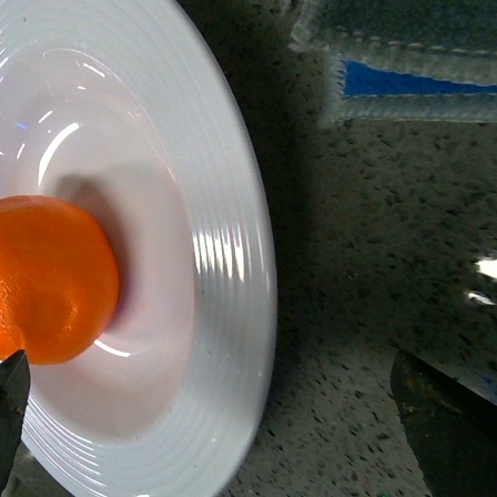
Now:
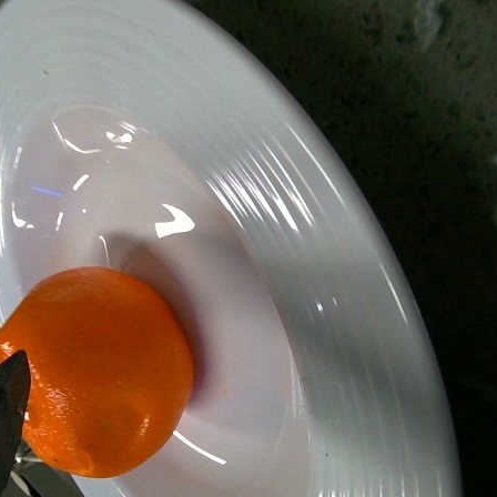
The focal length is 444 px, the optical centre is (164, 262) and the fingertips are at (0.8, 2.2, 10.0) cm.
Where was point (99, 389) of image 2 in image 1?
[37, 272]
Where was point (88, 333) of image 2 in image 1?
[33, 231]
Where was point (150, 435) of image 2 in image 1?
[76, 324]
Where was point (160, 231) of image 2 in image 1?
[105, 168]
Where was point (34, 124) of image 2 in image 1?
[14, 58]
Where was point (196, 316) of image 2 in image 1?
[126, 243]
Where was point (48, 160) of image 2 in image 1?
[20, 92]
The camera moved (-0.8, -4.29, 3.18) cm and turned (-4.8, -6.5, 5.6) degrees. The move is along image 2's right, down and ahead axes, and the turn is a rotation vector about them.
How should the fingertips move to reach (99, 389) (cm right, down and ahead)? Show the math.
In image 1: (37, 272)
Lens distortion: small
With the camera's turn undone = (37, 272) rotated by (4.8, 6.5, -5.6) degrees = (90, 245)
Shift in y = 245 - 389 = -144 px
Pixels from centre = 245 - 262 = -17 px
Depth = (focal length × move down - pixels from centre × move ahead) / shift = (444 × (-4.29) - (-17) × 3.18) / (-144) = (-1904.76 - (-54.06)) / (-144) = -1850.7 / (-144) = 12.9 cm
Right of the camera = (x - centre x) × depth / focal length = (99 - 164) × 12.9 / 444 = -1.9 cm
Down from the camera = (y - centre y) × depth / focal length = (389 - 262) × 12.9 / 444 = 3.7 cm
Offset = (right, down, depth) - fingertips = (-1.9, 3.7, 12.9) - (0.8, 2.2, 10.0) = (-2.7, 1.5, 2.9) cm
Would the fingertips close on that exact spot? no
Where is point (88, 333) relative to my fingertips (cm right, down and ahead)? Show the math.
In image 1: (33, 231)
Lens distortion: small
With the camera's turn undone = (33, 231) rotated by (4.8, 6.5, -5.6) degrees = (81, 205)
Shift in y = 205 - 333 = -128 px
Pixels from centre = 205 - 262 = -57 px
Depth = (focal length × move down - pixels from centre × move ahead) / shift = (444 × (-4.29) - (-57) × 3.18) / (-128) = (-1904.76 - (-181.26)) / (-128) = -1723.5 / (-128) = 13.5 cm
Right of the camera = (x - centre x) × depth / focal length = (88 - 164) × 13.5 / 444 = -2.3 cm
Down from the camera = (y - centre y) × depth / focal length = (333 - 262) × 13.5 / 444 = 2.2 cm
Offset = (right, down, depth) - fingertips = (-2.3, 2.2, 13.5) - (0.8, 2.2, 10.0) = (-3.1, 0.0, 3.5) cm
Would the fingertips close on that exact spot? no
